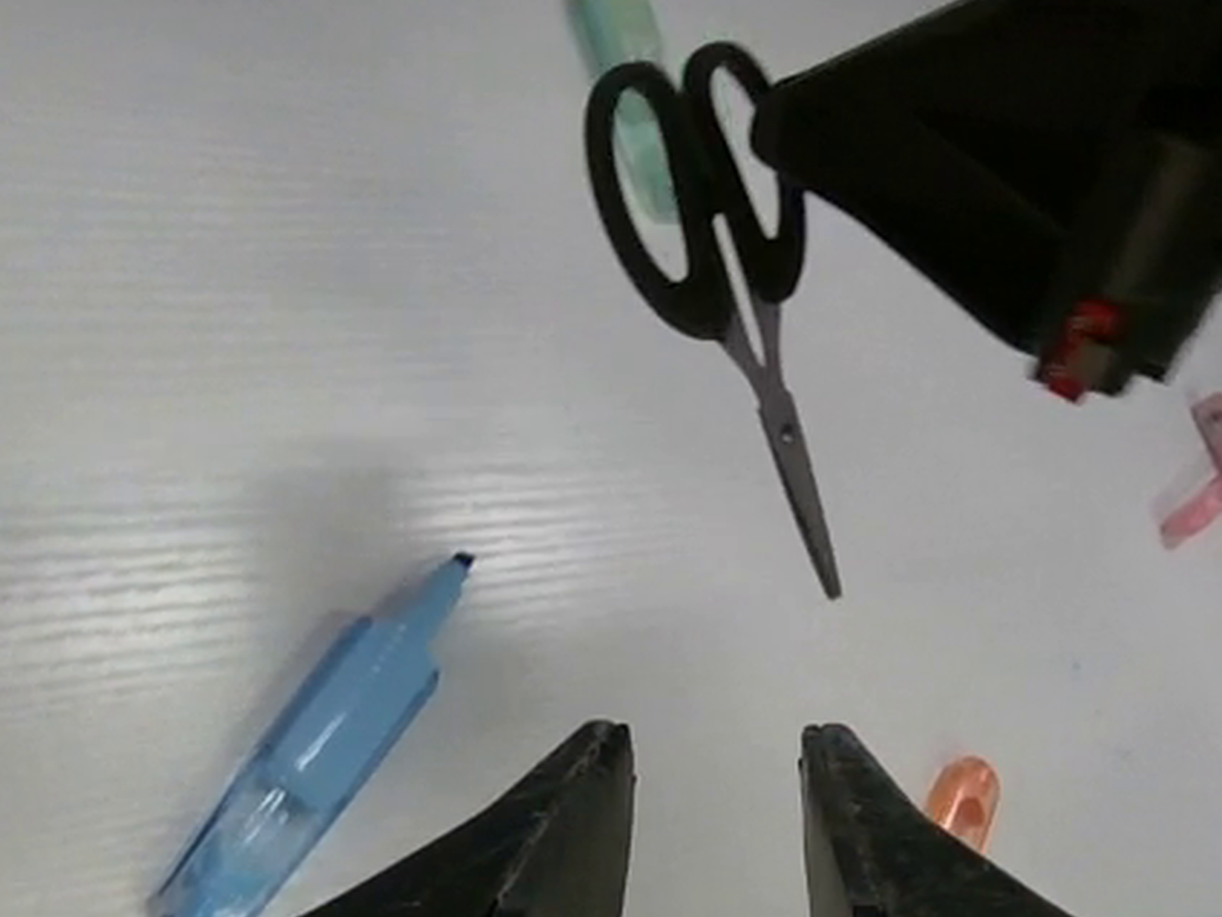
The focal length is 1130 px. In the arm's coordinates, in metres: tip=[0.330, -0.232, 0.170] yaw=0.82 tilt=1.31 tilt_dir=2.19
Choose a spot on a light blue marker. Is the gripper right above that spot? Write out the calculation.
Light blue marker: at (376, 679)
Spot straight below the gripper: (350, 878)
Error right in the picture ≈ -0.003 m
Error up in the picture ≈ 0.046 m
Picture right, in the arm's axes = (cos(yaw), sin(yaw)) = (cos(0.82), sin(0.82)) = (0.682, 0.731)
Picture up, in the arm's axes = (-sin(yaw), cos(yaw)) = (-0.731, 0.682)
Move = error right × picture right + error up × picture up = -0.003 × (0.682, 0.731) + 0.046 × (-0.731, 0.682) = (-0.036, 0.029) m
Goal = tip + move = (0.330, -0.232) + (-0.036, 0.029) = (0.294, -0.203) m
Distance to move = √((-0.036)² + 0.029²) = 0.046 m
Lined up (within 0.02 m)? 0.046 ≥ 0.02, so no
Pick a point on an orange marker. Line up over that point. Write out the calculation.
Orange marker: at (964, 800)
Spot straight below the gripper: (350, 878)
Error right in the picture ≈ 0.202 m
Error up in the picture ≈ 0.041 m
Picture right, in the arm's axes = (cos(yaw), sin(yaw)) = (cos(0.82), sin(0.82)) = (0.682, 0.731)
Picture up, in the arm's axes = (-sin(yaw), cos(yaw)) = (-0.731, 0.682)
Move = error right × picture right + error up × picture up = 0.202 × (0.682, 0.731) + 0.041 × (-0.731, 0.682) = (0.108, 0.176) m
Goal = tip + move = (0.330, -0.232) + (0.108, 0.176) = (0.438, -0.056) m
Distance to move = √(0.108² + 0.176²) = 0.206 m
Lined up to begin with (within 0.02 m)? 0.206 ≥ 0.02, so no
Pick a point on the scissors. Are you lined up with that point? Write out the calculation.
Scissors: at (696, 304)
Spot straight below the gripper: (350, 878)
Error right in the picture ≈ 0.020 m
Error up in the picture ≈ 0.101 m
Picture right, in the arm's axes = (cos(yaw), sin(yaw)) = (cos(0.82), sin(0.82)) = (0.682, 0.731)
Picture up, in the arm's axes = (-sin(yaw), cos(yaw)) = (-0.731, 0.682)
Move = error right × picture right + error up × picture up = 0.020 × (0.682, 0.731) + 0.101 × (-0.731, 0.682) = (-0.060, 0.084) m
Goal = tip + move = (0.330, -0.232) + (-0.060, 0.084) = (0.270, -0.148) m
Distance to move = √((-0.060)² + 0.084²) = 0.103 m
Lined up (within 0.02 m)? 0.103 ≥ 0.02, so no
